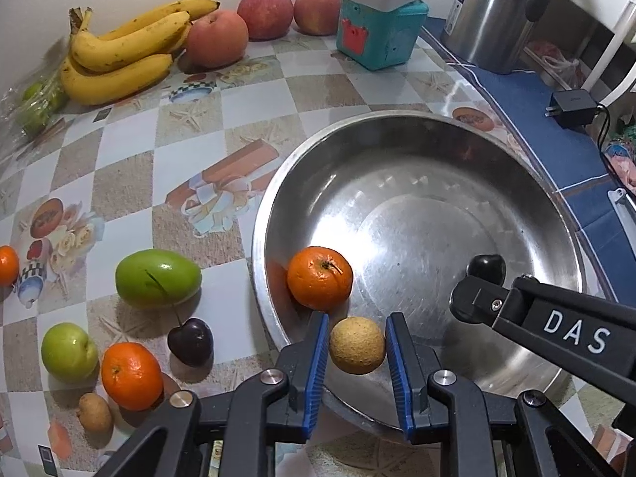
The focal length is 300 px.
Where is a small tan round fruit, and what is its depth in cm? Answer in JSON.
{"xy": [356, 345], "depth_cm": 10.4}
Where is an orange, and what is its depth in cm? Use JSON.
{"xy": [319, 277], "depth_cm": 15.3}
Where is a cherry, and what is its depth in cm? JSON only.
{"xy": [190, 340], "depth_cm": 13.7}
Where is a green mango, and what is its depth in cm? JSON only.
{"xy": [157, 278], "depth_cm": 13.7}
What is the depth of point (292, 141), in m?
0.228
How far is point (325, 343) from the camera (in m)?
0.101
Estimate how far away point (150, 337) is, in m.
0.149
